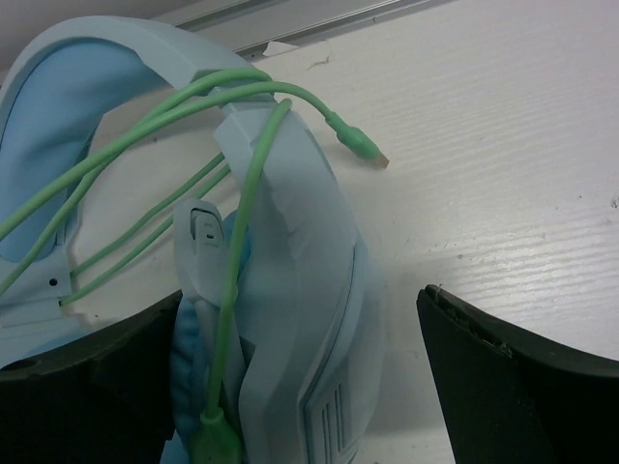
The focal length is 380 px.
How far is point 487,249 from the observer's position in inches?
6.83

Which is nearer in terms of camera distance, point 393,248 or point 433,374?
point 433,374

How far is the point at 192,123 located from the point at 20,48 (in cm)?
15.7

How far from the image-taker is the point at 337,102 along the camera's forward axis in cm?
19.2

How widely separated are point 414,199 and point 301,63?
3.63 inches

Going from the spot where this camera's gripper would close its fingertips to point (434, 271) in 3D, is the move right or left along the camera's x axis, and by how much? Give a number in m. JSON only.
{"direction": "right", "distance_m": 0.058}

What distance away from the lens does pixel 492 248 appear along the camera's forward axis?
0.568 ft

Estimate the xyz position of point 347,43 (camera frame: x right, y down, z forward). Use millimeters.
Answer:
(17, -98, 194)

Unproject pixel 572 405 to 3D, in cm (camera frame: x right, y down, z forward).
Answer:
(4.2, 2.8, 6.1)

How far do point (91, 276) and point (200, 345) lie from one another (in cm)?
13.9

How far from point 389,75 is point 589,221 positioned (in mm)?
114

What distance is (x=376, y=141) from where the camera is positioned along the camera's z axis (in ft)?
0.612

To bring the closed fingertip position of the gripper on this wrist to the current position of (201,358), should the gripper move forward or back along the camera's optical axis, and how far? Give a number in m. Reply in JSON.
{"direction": "back", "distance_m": 0.041}

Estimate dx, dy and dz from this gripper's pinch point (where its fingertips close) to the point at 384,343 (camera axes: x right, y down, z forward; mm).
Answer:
(35, 28, 30)

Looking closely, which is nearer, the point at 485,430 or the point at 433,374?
the point at 485,430

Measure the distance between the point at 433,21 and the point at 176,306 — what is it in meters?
0.177

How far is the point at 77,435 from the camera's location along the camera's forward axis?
70mm

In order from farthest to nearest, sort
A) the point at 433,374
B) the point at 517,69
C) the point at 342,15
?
the point at 342,15
the point at 517,69
the point at 433,374

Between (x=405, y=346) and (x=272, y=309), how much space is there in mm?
94

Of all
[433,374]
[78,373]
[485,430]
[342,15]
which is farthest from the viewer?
[342,15]

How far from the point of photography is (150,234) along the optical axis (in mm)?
206

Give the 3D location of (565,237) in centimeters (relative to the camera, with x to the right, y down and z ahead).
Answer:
(11.2, 0.1, 16.8)

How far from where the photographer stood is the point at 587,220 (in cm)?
16.7

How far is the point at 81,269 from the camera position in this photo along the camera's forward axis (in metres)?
0.212

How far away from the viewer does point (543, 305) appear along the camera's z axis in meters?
0.167

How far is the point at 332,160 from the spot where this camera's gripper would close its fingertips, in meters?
0.074

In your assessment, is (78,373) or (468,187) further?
(468,187)
